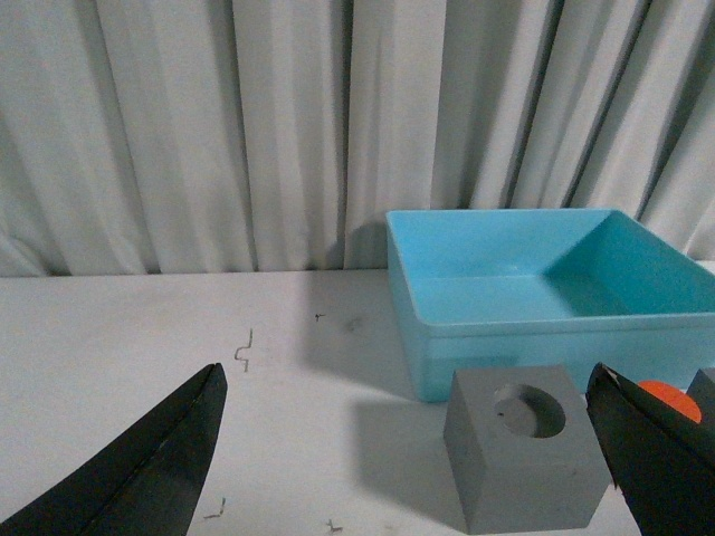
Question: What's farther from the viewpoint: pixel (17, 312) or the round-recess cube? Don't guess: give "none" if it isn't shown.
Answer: Pixel (17, 312) lies farther out.

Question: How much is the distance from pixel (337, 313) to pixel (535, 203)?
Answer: approx 30.6 centimeters

